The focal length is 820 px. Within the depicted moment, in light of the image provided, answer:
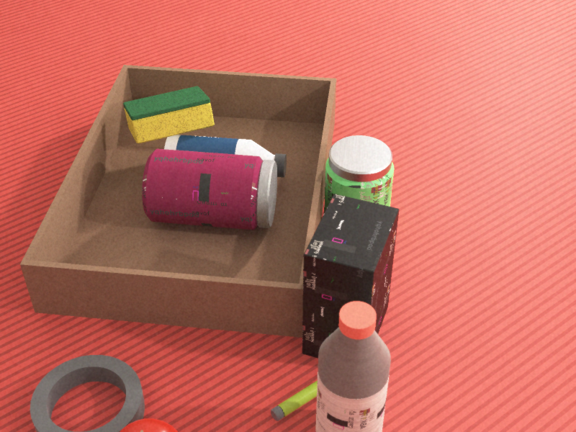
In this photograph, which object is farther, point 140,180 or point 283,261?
point 140,180

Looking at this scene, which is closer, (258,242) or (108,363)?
(108,363)

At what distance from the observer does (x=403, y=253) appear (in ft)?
3.206

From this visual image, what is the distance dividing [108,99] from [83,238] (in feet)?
0.681

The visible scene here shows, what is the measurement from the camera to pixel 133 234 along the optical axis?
998 mm

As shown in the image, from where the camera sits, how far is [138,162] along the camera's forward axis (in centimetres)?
110.5

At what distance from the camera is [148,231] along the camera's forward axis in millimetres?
1002

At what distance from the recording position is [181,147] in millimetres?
1034

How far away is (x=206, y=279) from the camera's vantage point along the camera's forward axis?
2.761ft

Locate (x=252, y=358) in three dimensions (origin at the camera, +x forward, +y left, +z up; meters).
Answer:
(0.860, 0.037, -0.149)

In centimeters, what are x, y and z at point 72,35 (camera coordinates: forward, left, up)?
(136.8, 35.9, 30.0)

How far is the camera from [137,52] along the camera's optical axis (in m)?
1.326

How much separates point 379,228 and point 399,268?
0.583ft

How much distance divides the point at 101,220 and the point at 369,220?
37.9 centimetres

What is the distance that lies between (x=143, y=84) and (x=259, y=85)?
167 mm

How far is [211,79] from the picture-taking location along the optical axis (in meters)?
1.145

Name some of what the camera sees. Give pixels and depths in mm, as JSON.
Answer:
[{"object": "bottle", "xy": [353, 374], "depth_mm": 679}, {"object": "sponge", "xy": [168, 114], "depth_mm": 1033}, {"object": "marker", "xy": [294, 402], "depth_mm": 803}, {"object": "jar", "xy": [209, 189], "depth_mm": 947}]

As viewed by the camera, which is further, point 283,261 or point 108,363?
point 283,261
